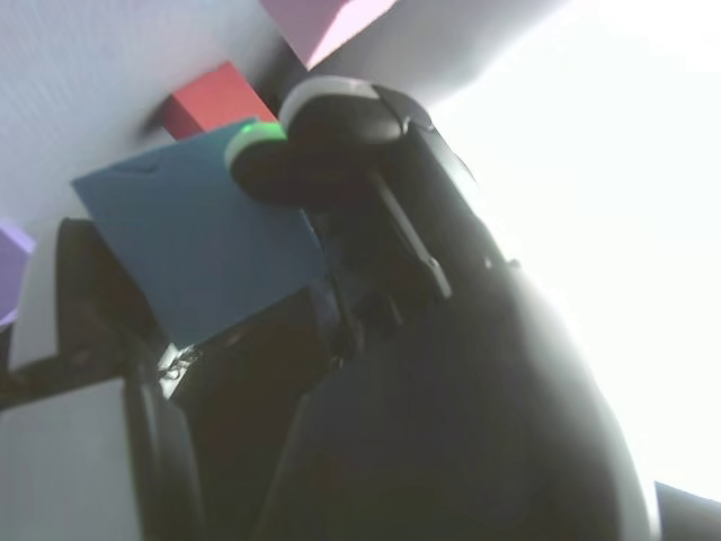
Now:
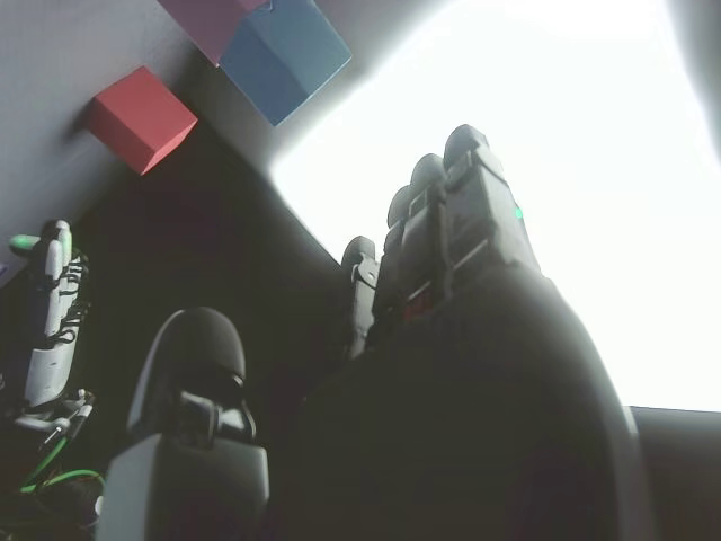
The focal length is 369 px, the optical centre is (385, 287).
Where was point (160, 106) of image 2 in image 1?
[241, 106]
